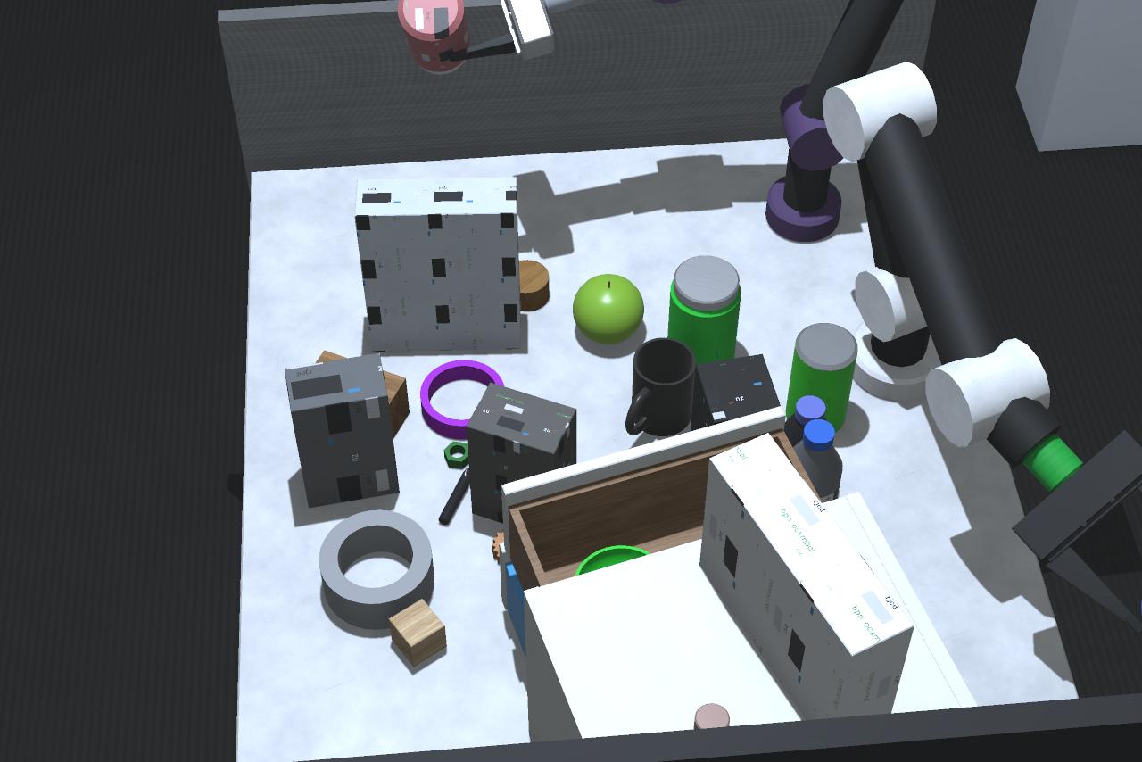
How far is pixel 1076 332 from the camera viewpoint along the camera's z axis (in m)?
3.337

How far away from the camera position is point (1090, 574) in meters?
1.747

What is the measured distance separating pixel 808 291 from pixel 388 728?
72.9 centimetres

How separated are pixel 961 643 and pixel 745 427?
34.1cm

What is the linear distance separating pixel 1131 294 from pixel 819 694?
6.938 ft

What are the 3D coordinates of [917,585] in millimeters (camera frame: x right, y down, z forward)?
(356, 210, 1922)

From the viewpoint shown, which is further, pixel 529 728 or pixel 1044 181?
pixel 1044 181

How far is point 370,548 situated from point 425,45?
522 millimetres

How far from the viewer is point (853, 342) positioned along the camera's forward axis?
1.970m

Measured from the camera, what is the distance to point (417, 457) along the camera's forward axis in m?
2.027

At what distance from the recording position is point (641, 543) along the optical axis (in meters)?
1.790

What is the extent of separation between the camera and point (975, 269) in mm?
3435

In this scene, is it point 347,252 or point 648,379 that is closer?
point 648,379

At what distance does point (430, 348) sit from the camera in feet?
6.952

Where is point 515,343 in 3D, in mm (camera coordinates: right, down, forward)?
(-63, -43, 2115)

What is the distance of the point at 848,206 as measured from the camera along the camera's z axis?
226.8cm

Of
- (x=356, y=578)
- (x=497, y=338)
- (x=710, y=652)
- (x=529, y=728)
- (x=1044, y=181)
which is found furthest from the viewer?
(x=1044, y=181)
